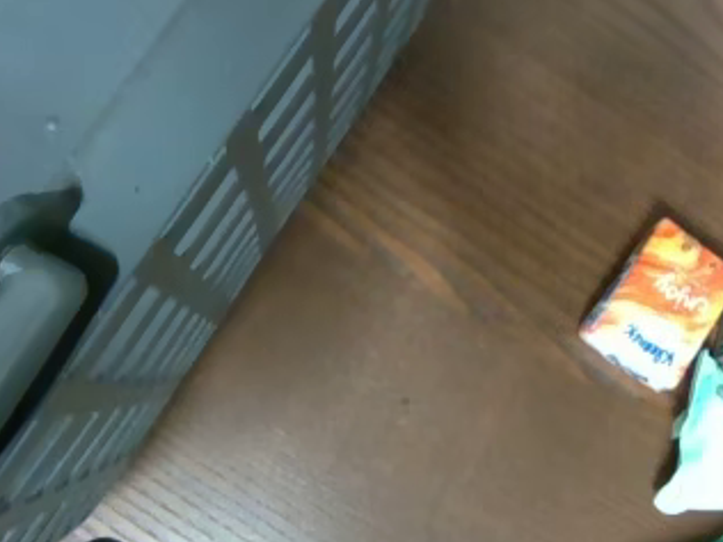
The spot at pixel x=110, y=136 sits 11.4 centimeters from the camera.
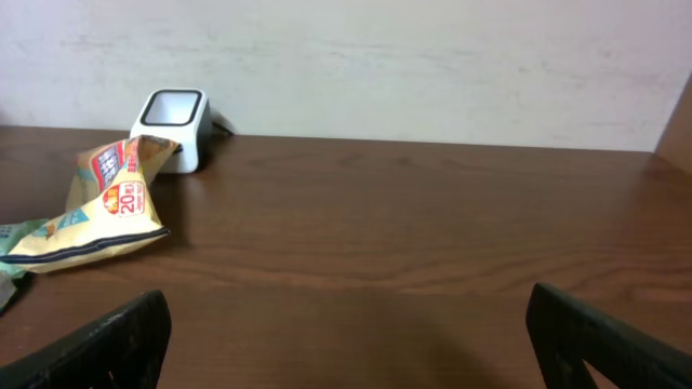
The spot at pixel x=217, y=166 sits 50.9 centimeters from the camera.
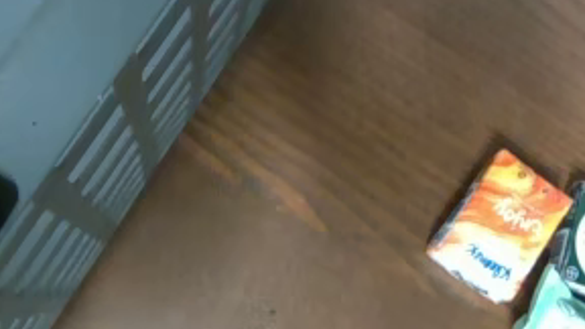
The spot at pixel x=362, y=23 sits 41.5 centimeters from the camera.
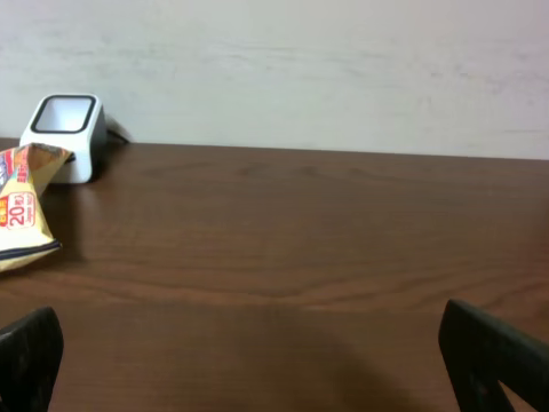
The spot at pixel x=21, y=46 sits 51.0 centimeters from the camera.
